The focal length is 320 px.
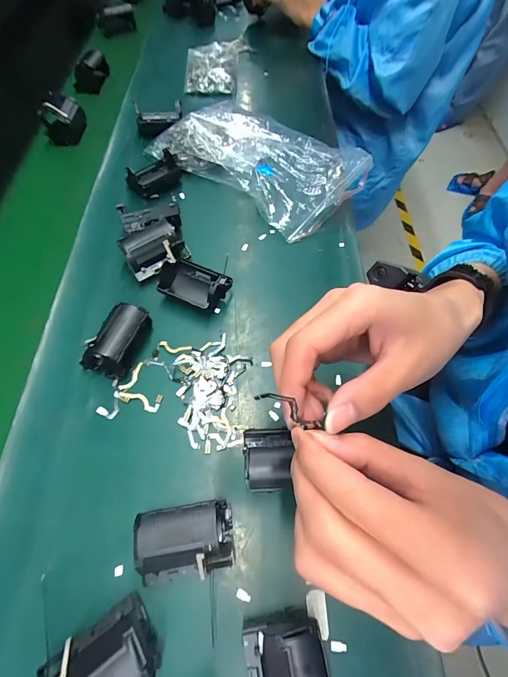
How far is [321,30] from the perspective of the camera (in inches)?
24.79

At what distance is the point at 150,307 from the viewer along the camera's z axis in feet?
1.186

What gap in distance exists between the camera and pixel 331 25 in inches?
24.34

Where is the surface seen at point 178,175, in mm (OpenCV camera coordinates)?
(-108, -231, 448)

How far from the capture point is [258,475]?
0.274 metres

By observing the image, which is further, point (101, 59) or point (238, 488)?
point (101, 59)

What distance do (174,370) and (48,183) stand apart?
1.454 ft

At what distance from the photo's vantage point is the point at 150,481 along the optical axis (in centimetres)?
28.6

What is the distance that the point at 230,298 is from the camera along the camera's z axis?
0.374m

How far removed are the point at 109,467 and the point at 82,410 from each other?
0.198 feet

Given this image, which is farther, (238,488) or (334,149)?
(334,149)

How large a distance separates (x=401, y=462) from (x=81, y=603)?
25.7 cm

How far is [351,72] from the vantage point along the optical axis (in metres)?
0.619

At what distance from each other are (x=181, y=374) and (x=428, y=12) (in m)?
0.703

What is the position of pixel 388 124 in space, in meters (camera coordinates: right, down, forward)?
(0.293, -0.464, 0.686)

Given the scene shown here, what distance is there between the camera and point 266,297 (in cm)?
38.1

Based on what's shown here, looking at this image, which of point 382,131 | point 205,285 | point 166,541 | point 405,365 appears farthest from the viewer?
point 382,131

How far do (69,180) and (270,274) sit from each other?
1.349ft

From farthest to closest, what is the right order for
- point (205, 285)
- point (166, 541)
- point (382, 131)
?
point (382, 131) > point (205, 285) > point (166, 541)

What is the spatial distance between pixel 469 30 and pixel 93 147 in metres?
0.726

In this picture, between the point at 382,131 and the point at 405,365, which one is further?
the point at 382,131

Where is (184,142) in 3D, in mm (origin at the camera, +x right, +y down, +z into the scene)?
(-99, -280, 450)

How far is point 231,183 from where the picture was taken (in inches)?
16.44
